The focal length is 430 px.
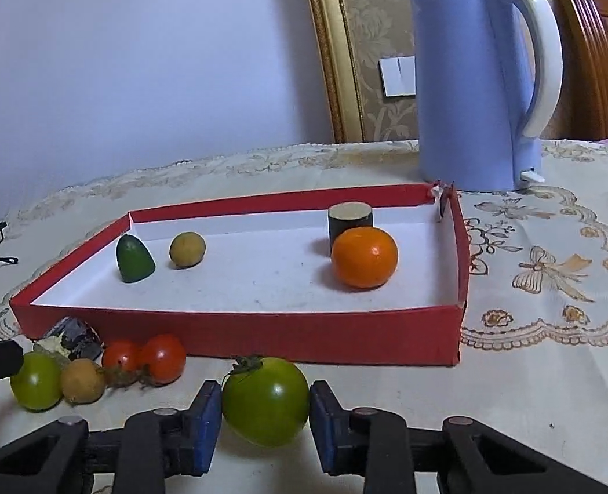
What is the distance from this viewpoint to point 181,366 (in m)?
0.221

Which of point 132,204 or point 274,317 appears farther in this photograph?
point 132,204

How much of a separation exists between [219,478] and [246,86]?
100.9cm

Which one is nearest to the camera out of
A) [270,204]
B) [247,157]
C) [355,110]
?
[270,204]

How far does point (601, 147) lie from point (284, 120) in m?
0.736

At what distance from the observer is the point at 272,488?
15.2 cm

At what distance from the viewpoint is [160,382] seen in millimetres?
217

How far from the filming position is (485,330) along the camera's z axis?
0.224 m

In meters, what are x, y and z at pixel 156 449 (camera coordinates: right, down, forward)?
(-0.028, 0.038, 0.073)

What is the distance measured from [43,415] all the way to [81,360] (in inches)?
1.66

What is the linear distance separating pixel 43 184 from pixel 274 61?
2.507 ft

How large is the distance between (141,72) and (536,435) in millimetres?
1136

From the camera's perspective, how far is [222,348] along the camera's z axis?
0.754 ft

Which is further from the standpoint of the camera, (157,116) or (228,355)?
(157,116)

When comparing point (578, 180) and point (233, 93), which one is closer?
point (578, 180)

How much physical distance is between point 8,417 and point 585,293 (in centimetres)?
37.0

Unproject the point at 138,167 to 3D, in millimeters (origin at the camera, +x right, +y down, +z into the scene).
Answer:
(-446, -224, 1110)

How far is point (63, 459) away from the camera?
6.4 centimetres

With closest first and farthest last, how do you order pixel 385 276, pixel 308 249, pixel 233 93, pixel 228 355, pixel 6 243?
pixel 228 355, pixel 385 276, pixel 308 249, pixel 6 243, pixel 233 93

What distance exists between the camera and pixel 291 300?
0.286m

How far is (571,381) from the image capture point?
174mm

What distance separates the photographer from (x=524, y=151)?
406 millimetres

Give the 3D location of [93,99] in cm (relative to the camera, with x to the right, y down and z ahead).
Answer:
(-56.2, -41.6, 103.7)
